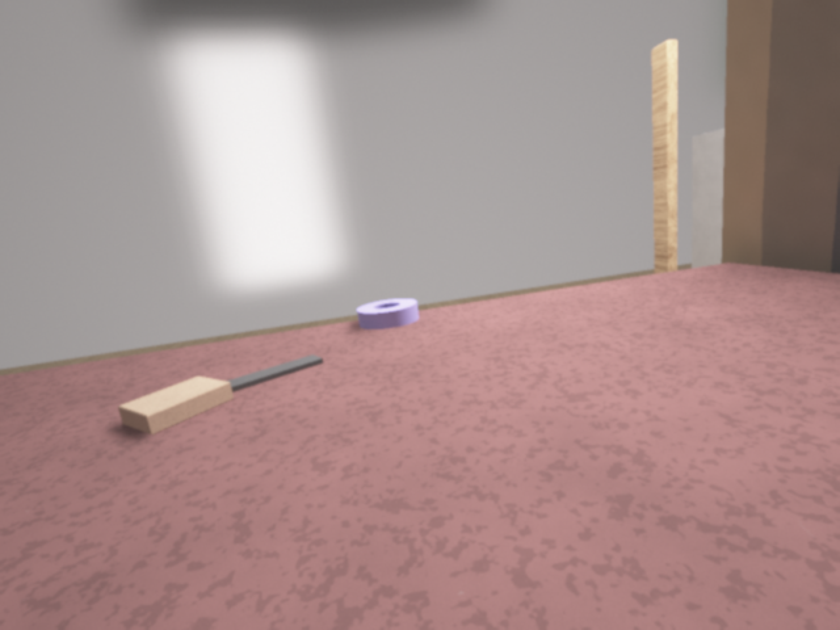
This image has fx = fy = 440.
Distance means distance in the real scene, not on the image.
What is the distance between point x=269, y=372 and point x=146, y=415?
0.102 metres
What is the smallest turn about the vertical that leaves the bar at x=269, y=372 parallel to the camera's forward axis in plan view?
54°
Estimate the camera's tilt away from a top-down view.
77°
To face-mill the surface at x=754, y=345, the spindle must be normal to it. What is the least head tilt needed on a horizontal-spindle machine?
90°
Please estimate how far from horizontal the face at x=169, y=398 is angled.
1°
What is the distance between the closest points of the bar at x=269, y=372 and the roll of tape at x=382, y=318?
0.098 metres
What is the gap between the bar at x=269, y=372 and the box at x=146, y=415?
0.005 metres
